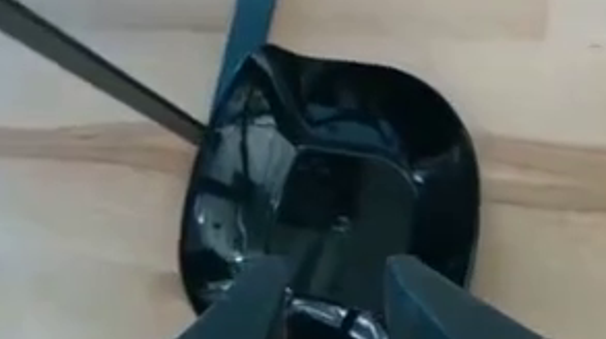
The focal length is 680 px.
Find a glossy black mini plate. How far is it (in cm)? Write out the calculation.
Pixel: (334, 182)
Endpoints: (199, 152), (466, 279)
Size in pixels = √((466 − 199)² + (279 − 152)²) = 296 px
Actual size ≈ 8.6 cm
Depth = focal length × actual size / size in pixels = 680 × 8.6 / 296 = 19.8 cm
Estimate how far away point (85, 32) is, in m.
0.272
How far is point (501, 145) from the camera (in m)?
0.200
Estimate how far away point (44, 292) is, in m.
0.247
